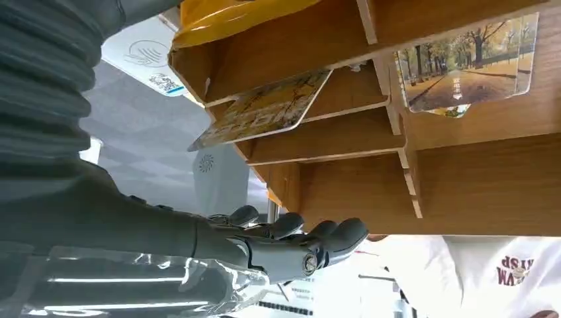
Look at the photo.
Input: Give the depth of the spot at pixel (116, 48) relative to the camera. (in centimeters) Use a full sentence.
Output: Looking through the camera, the spot at pixel (116, 48) is about 20.3 cm away.
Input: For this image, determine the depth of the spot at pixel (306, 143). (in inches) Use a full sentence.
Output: Seen from the camera, the spot at pixel (306, 143) lies at a depth of 7.1 in.
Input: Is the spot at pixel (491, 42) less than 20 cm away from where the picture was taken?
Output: yes
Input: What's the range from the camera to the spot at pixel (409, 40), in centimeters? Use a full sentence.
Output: In this image, the depth of the spot at pixel (409, 40) is roughly 11.1 cm.
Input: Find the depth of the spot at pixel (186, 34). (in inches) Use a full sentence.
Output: Looking through the camera, the spot at pixel (186, 34) is about 5.7 in away.
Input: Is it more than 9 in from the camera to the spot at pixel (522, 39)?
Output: no
